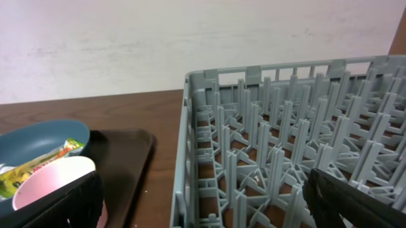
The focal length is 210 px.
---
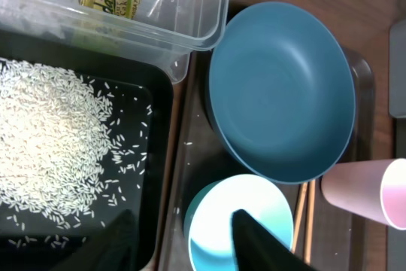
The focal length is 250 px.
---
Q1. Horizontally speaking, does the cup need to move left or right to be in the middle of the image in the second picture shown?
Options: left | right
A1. left

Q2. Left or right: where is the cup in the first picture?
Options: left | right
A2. left

